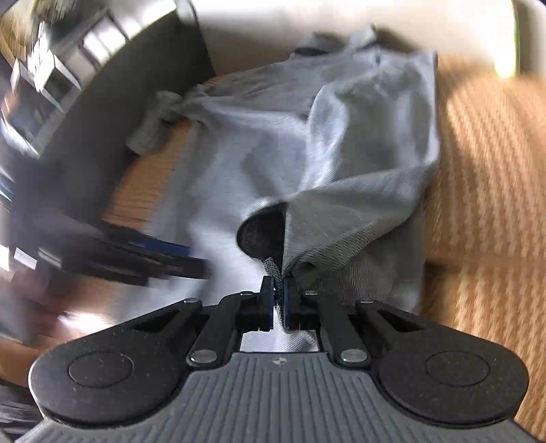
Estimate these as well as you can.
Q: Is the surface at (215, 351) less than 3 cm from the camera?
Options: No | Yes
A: No
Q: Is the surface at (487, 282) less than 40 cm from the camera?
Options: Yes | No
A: Yes
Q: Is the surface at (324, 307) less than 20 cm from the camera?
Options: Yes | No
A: Yes
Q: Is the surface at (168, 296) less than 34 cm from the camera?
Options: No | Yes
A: Yes
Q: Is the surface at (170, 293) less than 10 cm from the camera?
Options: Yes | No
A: No
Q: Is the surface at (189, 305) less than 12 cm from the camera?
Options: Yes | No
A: Yes
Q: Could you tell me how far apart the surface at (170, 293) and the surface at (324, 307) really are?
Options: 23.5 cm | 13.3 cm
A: 23.5 cm
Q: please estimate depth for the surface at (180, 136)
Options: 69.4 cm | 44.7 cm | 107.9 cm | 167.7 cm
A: 44.7 cm
